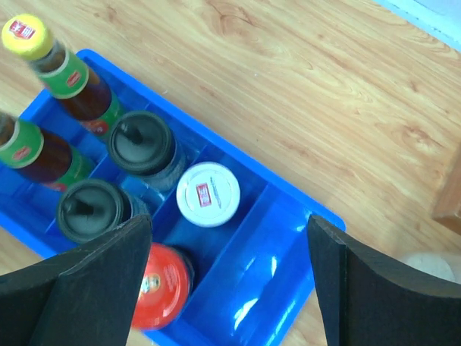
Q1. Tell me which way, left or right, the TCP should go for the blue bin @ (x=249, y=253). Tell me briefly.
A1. Confirmed: right.

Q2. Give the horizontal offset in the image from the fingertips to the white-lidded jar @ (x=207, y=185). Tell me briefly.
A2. 1.1in to the left.

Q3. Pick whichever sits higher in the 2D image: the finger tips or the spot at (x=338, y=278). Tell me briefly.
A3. The finger tips are higher in the 2D image.

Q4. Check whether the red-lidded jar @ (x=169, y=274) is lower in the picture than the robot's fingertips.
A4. Yes.

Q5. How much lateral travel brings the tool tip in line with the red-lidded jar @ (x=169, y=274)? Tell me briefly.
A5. 2.0in to the left or so.

